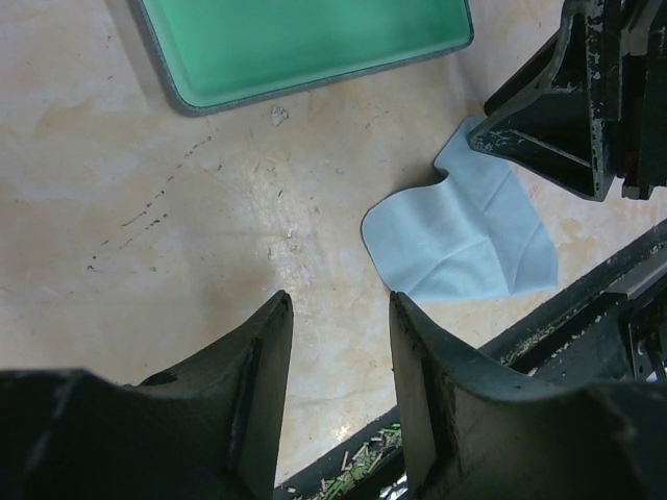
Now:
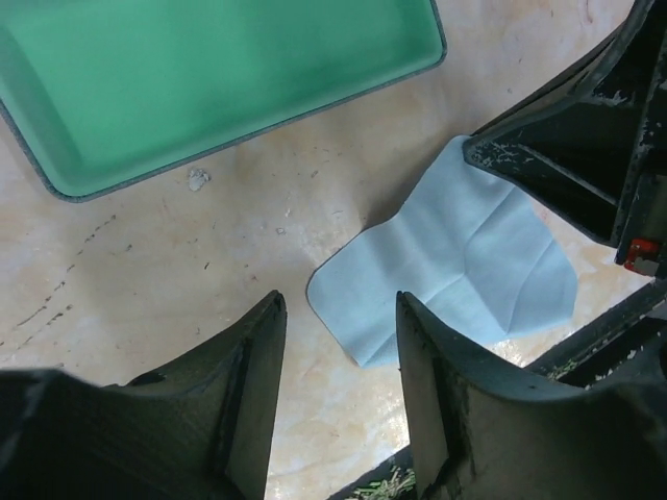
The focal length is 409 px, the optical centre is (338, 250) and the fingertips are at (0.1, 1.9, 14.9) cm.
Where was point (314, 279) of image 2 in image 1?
[365, 217]
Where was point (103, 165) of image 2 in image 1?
[207, 89]
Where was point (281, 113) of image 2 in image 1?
[343, 67]
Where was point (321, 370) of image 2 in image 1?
[365, 302]
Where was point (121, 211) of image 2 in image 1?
[215, 134]
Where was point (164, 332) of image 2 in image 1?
[241, 250]
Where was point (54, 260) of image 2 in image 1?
[157, 170]
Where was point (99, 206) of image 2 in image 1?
[198, 127]
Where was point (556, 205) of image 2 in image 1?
[549, 174]
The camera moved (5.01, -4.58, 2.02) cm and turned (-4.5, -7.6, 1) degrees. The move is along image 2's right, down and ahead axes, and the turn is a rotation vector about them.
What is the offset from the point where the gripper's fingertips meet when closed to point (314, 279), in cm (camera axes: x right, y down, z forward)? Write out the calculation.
In image 1: (365, 217)
Lens distortion: small
Without the rotation = (365, 217) rotated by (4.5, 7.6, -1) degrees = (420, 182)
Disparity in x = 420 - 314 = 106 px
Pixels from centre = 420 - 338 = 82 px
Depth = (focal length * move right - pixels from centre * move ahead) / disparity = (409 * 5.01 - 82 * 2.02) / 106 = (2049.09 - 165.64) / 106 = 1883.45 / 106 = 17.8 cm
Right of the camera = (x - centre x) * depth / focal length = (314 - 338) * 17.8 / 409 = -1.0 cm
Down from the camera = (y - centre y) * depth / focal length = (279 - 250) * 17.8 / 409 = 1.3 cm
From the fingertips = (right, down, depth) - fingertips = (-1.0, 1.3, 17.8) - (0.1, 1.9, 14.9) = (-1.1, -0.6, 2.9) cm
Between the fingers? no
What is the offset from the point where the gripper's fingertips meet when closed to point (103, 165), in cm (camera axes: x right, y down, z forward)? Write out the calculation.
In image 1: (207, 89)
Lens distortion: small
Without the rotation = (207, 89) rotated by (4.5, 7.6, -1) degrees = (258, 59)
Disparity in x = 258 - 103 = 155 px
Pixels from centre = 258 - 338 = -80 px
Depth = (focal length * move right - pixels from centre * move ahead) / disparity = (409 * 5.01 - (-80) * 2.02) / 155 = (2049.09 - (-161.6)) / 155 = 2210.69 / 155 = 14.3 cm
Right of the camera = (x - centre x) * depth / focal length = (103 - 338) * 14.3 / 409 = -8.2 cm
Down from the camera = (y - centre y) * depth / focal length = (165 - 250) * 14.3 / 409 = -3.0 cm
From the fingertips = (right, down, depth) - fingertips = (-8.2, -3.0, 14.3) - (0.1, 1.9, 14.9) = (-8.3, -4.9, -0.6) cm
Between the fingers? no
